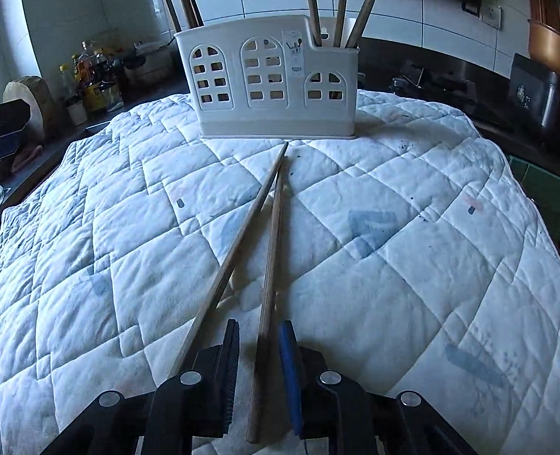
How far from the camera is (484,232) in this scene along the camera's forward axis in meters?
0.17

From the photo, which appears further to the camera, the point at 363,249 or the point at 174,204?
the point at 174,204

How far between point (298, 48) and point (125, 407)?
290 mm

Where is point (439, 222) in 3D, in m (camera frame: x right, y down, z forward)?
(0.125, -0.007, 0.182)

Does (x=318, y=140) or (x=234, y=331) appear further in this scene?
(x=318, y=140)

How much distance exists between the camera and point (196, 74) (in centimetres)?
25.5

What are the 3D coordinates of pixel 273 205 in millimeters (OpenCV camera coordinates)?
(-5, -17, 199)

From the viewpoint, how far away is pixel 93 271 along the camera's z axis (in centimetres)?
16.5

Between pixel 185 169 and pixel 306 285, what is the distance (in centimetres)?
18.1

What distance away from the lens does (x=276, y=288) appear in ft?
0.49

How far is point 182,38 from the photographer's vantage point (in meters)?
0.22

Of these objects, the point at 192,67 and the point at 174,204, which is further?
the point at 192,67

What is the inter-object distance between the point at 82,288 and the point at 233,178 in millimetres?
156

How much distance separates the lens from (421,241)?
0.553 ft

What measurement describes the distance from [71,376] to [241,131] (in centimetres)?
29.0

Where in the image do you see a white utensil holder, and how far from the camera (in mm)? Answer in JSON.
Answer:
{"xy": [272, 80], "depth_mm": 249}

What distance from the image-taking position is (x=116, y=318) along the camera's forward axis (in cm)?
13.5

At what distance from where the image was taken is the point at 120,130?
41.2 cm
